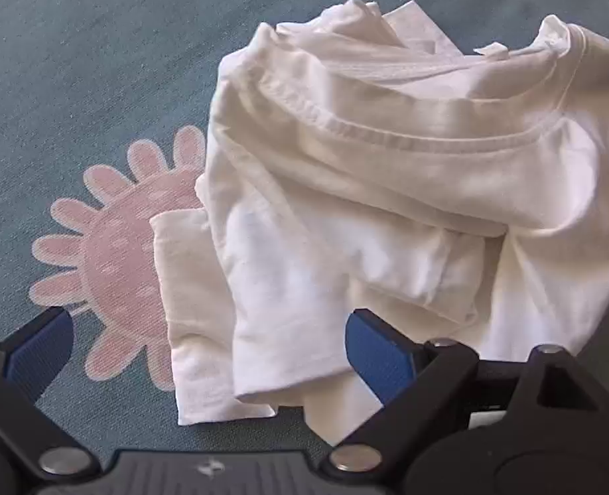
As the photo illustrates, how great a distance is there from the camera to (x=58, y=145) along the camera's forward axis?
0.815 feet

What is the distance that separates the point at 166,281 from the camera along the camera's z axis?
22.5 cm

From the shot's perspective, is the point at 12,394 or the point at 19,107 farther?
the point at 19,107

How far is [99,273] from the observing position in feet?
0.775

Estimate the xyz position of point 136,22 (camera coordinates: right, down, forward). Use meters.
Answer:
(-0.100, -0.138, 0.269)

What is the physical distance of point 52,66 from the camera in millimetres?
256

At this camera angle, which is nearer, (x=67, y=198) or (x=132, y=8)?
(x=67, y=198)

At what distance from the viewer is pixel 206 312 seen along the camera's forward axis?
0.225 m

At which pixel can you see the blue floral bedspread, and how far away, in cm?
[16, 15], 26.0 cm

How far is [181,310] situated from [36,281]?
82mm

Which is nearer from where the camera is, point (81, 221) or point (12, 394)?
point (12, 394)

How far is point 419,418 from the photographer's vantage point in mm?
77

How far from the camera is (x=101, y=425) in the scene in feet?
0.724

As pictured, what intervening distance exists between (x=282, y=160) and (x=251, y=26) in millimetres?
141

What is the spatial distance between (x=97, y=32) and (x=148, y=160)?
9.7 cm

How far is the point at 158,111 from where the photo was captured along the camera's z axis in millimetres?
259

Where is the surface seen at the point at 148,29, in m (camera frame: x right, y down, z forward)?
(-0.092, -0.133, 0.269)

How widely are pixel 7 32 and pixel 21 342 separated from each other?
0.836 ft

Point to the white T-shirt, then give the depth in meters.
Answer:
(428, 176), 0.172 meters
